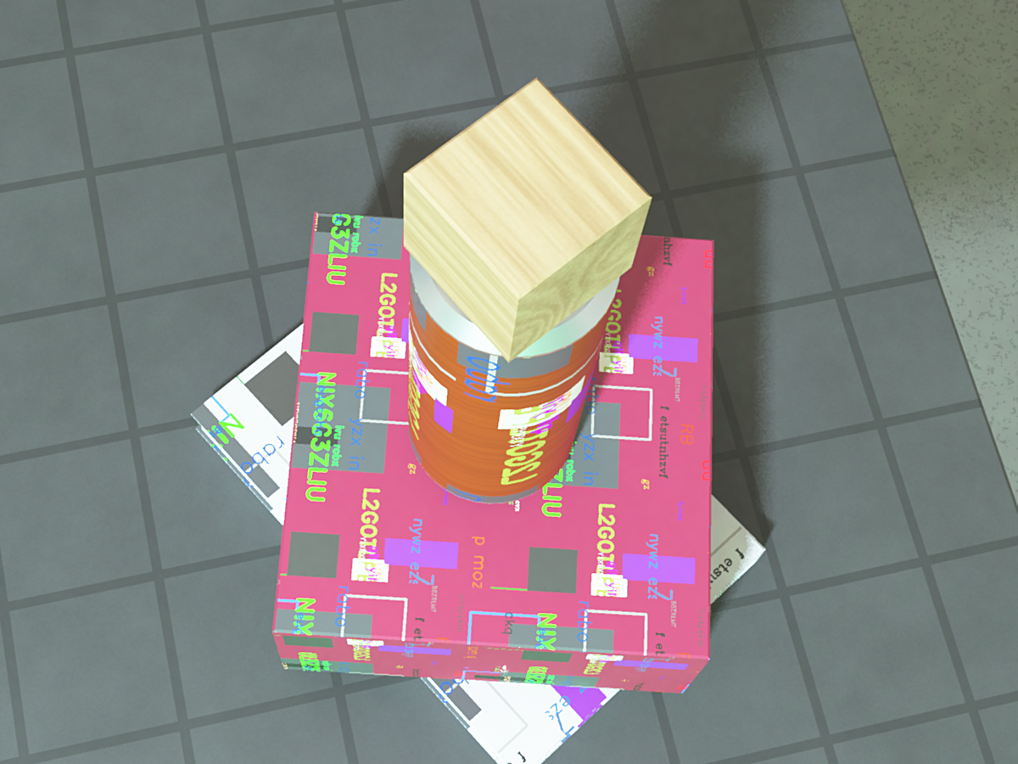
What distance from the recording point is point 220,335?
64.4 centimetres

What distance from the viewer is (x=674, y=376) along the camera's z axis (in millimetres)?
568

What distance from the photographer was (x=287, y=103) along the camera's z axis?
2.229 feet

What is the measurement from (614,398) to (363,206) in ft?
0.504

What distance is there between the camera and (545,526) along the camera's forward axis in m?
0.548

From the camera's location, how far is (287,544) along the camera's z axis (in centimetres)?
54.1

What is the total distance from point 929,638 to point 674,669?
117 millimetres

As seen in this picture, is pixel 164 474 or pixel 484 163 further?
pixel 164 474

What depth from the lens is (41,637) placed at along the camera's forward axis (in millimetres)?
601

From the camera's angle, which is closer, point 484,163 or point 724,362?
point 484,163

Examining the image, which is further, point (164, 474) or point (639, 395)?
point (164, 474)

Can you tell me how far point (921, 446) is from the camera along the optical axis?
64.4cm

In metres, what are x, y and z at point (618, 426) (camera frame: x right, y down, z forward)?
(0.035, 0.014, 0.561)

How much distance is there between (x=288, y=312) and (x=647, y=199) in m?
0.277

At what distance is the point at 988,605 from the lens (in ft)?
2.047

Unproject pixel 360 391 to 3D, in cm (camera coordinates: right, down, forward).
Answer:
(-4.8, 0.3, 56.0)

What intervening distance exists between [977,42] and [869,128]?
3.928ft

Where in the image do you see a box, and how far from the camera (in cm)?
[528,562], 54.3 cm
